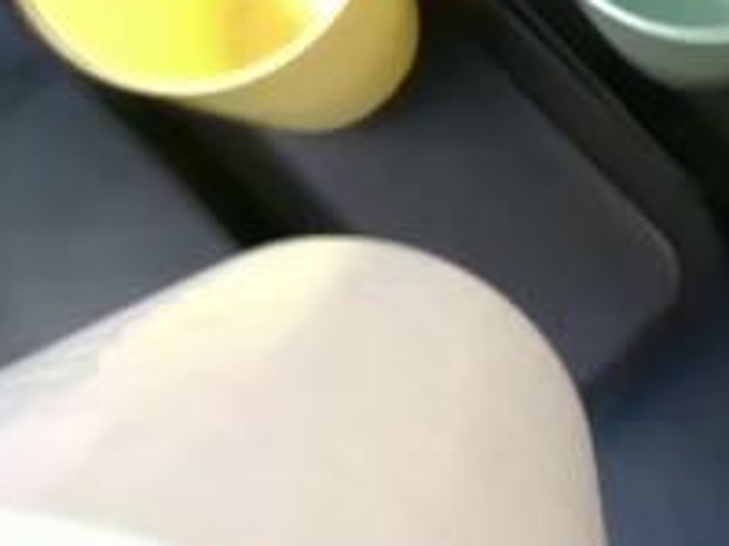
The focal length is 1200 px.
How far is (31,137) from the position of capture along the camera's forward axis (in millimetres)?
354

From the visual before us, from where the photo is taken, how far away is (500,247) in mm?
313

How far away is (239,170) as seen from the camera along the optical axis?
0.335m

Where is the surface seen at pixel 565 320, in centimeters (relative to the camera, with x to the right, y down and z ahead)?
(5.2, 1.2, 30.6)

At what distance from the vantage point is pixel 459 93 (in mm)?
322

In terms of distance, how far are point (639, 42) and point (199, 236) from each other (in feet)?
0.467

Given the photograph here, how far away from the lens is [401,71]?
308mm

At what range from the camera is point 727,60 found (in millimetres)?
249

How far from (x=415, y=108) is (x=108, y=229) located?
0.089 meters

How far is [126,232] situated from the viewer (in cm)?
34.3

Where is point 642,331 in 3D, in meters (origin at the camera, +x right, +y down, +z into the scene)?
(0.071, 0.015, 0.301)

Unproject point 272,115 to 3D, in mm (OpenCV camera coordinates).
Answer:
(-19, -35, 284)

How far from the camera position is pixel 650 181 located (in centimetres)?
30.6

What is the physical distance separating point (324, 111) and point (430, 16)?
2.05 inches

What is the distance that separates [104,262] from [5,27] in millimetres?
71

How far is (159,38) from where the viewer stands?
29.1 centimetres

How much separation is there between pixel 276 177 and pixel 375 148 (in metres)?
0.027

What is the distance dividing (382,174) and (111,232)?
0.248 feet
